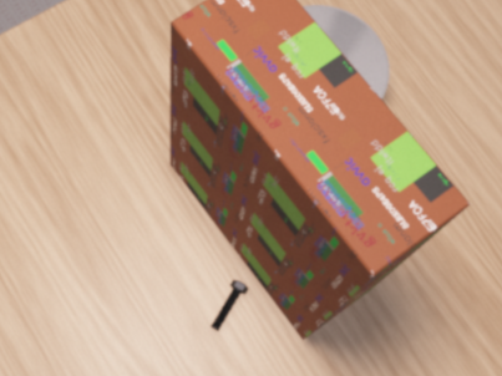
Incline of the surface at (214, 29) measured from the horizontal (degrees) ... 0°
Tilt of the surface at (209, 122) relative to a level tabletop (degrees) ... 90°
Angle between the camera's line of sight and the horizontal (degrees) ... 71°
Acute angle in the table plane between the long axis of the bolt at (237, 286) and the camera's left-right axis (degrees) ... 60°
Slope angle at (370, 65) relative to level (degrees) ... 60°
